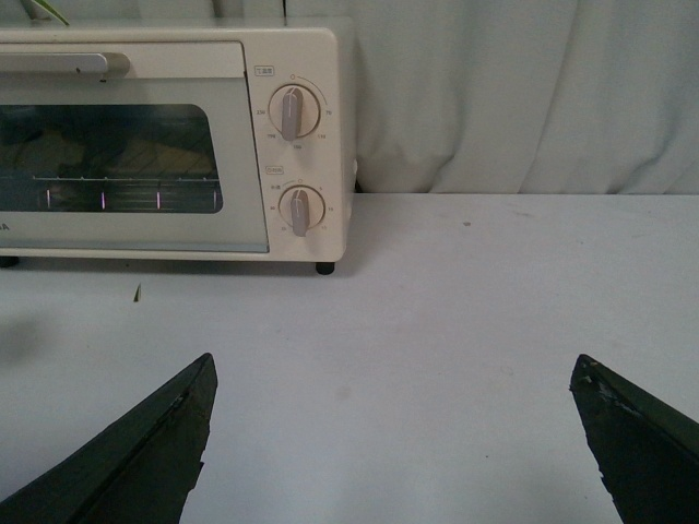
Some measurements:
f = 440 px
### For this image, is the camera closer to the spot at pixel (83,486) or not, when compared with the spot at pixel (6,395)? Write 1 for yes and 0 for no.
1

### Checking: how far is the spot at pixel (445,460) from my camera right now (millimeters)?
About 244 millimetres.

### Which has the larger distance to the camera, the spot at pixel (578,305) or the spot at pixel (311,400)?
The spot at pixel (578,305).

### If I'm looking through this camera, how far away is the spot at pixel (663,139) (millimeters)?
About 507 millimetres.

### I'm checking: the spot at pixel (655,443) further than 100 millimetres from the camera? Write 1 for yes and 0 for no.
0

